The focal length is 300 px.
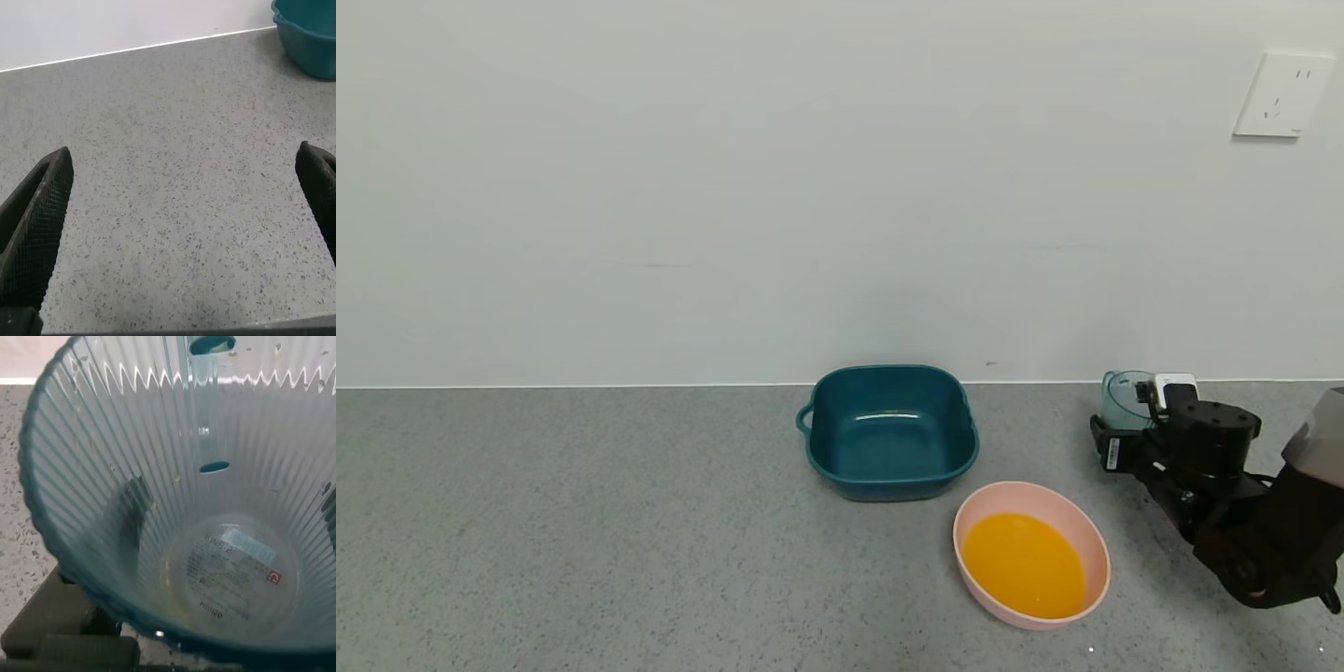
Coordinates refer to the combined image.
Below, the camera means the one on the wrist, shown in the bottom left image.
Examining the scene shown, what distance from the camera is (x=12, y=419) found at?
0.753 feet

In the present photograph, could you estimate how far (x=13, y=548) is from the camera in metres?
0.176

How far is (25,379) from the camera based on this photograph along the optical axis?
248 millimetres

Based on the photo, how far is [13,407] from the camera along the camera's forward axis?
23.7 centimetres

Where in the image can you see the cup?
(249, 476)
